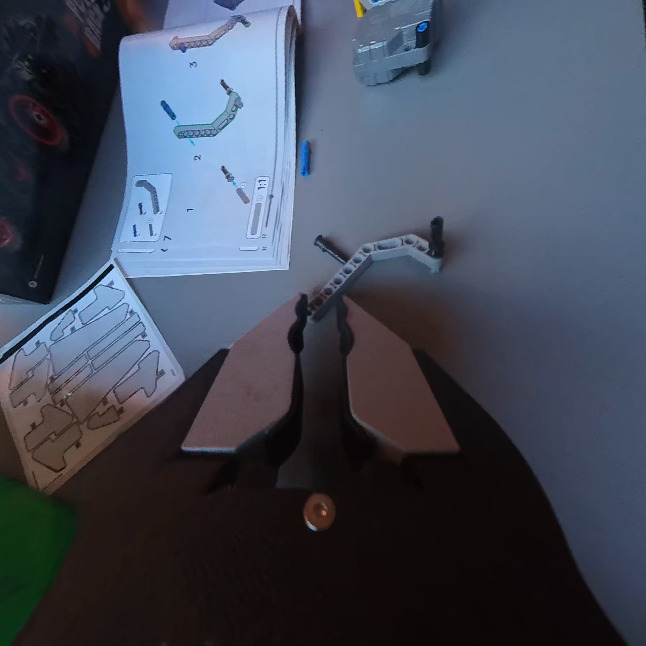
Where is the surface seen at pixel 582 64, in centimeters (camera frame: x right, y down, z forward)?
(15.2, -15.2, 15.9)

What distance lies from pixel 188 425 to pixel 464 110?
0.222 meters

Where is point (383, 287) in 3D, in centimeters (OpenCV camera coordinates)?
(3.4, -2.0, 15.3)

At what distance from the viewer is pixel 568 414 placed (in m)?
0.122

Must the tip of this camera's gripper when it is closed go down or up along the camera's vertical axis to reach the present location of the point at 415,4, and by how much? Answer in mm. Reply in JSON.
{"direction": "up", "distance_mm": 167}

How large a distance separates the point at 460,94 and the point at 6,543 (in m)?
0.329

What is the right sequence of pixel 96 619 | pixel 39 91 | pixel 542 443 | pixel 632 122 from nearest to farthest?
1. pixel 96 619
2. pixel 542 443
3. pixel 632 122
4. pixel 39 91

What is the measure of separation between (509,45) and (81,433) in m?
0.363

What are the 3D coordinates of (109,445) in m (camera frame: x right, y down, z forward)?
(-0.127, 0.073, 0.162)

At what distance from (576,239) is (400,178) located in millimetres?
98

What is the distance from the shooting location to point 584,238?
0.451 feet

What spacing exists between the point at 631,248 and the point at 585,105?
8.9 centimetres

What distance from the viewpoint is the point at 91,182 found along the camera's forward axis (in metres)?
0.219

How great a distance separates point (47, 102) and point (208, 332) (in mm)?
205

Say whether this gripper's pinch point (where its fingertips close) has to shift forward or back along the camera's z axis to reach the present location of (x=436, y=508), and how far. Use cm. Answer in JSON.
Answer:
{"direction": "back", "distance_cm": 10.2}

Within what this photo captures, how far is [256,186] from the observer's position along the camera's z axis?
0.184m

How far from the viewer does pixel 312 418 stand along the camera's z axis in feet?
0.471

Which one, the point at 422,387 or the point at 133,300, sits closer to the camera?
the point at 422,387

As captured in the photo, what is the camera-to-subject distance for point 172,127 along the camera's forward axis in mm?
198

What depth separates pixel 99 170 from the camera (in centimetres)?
22.1

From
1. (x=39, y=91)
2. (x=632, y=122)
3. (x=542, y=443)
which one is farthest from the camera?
(x=39, y=91)

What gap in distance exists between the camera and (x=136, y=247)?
7.63 inches

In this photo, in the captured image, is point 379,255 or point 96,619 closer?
point 96,619

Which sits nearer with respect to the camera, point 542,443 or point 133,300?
point 542,443

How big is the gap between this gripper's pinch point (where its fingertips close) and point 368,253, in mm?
36

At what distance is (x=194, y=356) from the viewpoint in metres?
0.165

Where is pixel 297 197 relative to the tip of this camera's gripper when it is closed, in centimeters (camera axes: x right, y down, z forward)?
(-1.6, -6.7, 2.5)
